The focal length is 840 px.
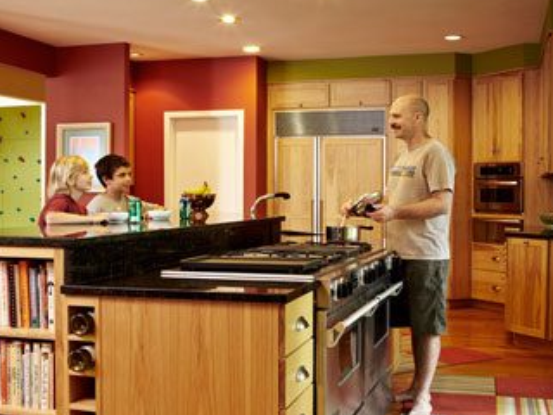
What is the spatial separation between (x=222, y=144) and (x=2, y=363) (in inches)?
249

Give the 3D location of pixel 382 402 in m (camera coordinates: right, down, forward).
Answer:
(0.50, 0.92, 3.98)

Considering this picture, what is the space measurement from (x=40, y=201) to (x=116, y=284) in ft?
28.3

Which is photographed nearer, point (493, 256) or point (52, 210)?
point (52, 210)

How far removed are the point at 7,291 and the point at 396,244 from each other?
204 centimetres

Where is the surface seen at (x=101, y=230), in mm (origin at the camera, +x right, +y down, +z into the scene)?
(-651, 86, 3104)

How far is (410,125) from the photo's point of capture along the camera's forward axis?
4028 millimetres

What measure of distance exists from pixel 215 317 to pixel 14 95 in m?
7.68

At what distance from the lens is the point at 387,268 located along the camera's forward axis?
3873 mm

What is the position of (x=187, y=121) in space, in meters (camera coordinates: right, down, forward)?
(-0.95, -0.90, 8.99)

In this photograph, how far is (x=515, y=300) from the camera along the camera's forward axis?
20.8 feet

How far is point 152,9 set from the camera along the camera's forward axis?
21.5 feet

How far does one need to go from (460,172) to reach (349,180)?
112 centimetres

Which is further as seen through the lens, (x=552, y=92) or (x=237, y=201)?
(x=237, y=201)

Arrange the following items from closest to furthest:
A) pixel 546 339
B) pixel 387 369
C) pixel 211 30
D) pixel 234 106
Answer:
pixel 387 369, pixel 546 339, pixel 211 30, pixel 234 106

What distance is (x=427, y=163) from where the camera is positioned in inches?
157

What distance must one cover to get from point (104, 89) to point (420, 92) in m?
3.19

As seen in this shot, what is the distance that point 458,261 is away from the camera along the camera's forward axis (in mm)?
8719

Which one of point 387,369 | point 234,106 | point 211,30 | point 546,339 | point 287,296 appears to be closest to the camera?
point 287,296

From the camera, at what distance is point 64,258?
2.57 m

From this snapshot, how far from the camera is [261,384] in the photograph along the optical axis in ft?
7.85

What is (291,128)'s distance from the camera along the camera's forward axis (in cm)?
904

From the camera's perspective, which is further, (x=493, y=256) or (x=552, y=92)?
(x=493, y=256)
